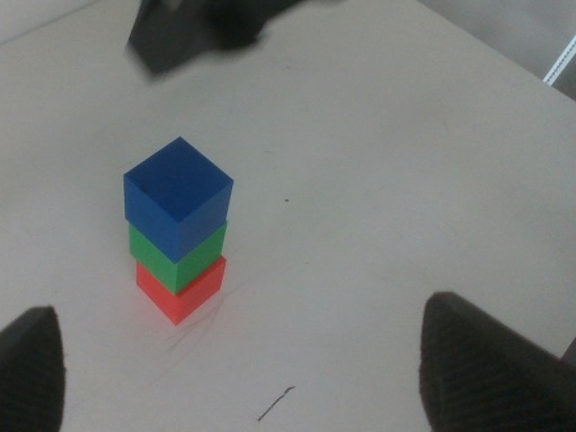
Q: The blue cube @ (179,188) — depth?
A: 14.8 in
Q: Could you tell me the width of the blue cube @ (179,188)?
A: 2.7 in
Q: Estimate the camera's range to the green cube @ (176,275).
A: 16.5 in
